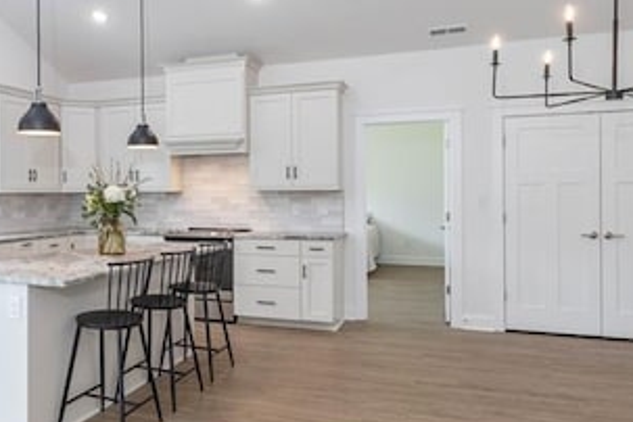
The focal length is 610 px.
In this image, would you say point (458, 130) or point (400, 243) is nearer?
point (458, 130)

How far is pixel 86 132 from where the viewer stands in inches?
262

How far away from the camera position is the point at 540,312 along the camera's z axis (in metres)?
6.26

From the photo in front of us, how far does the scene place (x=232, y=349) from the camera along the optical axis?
5172 millimetres

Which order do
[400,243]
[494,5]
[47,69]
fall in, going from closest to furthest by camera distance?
[494,5] < [47,69] < [400,243]

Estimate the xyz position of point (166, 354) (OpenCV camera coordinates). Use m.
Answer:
(-1.14, 1.07, 4.45)

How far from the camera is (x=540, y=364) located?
5.17 metres

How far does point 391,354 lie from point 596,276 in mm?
2139

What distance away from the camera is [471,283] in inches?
251

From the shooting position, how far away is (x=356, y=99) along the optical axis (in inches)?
257

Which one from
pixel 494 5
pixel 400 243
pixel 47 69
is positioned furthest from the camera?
pixel 400 243

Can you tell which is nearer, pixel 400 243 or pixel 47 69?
pixel 47 69

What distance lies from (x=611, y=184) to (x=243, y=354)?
364 centimetres

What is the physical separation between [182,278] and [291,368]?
128 centimetres

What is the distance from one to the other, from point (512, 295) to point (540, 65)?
2.17 metres

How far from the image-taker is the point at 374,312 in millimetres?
7070

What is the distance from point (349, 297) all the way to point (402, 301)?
132 centimetres

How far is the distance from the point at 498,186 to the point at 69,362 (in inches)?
175

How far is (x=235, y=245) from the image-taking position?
20.2 feet

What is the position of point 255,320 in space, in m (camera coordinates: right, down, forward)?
(-0.65, 1.12, 6.25)

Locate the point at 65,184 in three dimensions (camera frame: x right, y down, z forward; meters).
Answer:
(-2.86, -0.29, 6.52)

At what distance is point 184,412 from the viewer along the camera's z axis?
12.0ft
